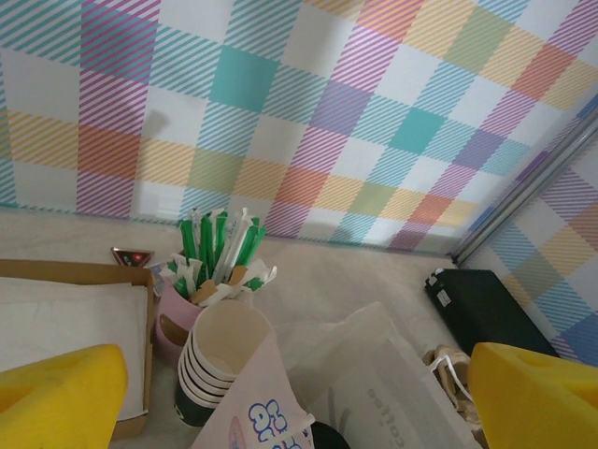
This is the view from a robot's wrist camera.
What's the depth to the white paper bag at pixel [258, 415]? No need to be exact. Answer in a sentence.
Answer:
That's 266 mm.
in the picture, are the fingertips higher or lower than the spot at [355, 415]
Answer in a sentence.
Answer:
In the picture, the fingertips appear higher than the spot at [355, 415].
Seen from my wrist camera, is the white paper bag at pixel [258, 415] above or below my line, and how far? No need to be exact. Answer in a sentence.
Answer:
Go 168 mm down.
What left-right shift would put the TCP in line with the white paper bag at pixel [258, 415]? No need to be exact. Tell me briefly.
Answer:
Estimate: 26 mm left.
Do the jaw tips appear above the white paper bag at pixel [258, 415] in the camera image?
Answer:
Yes.
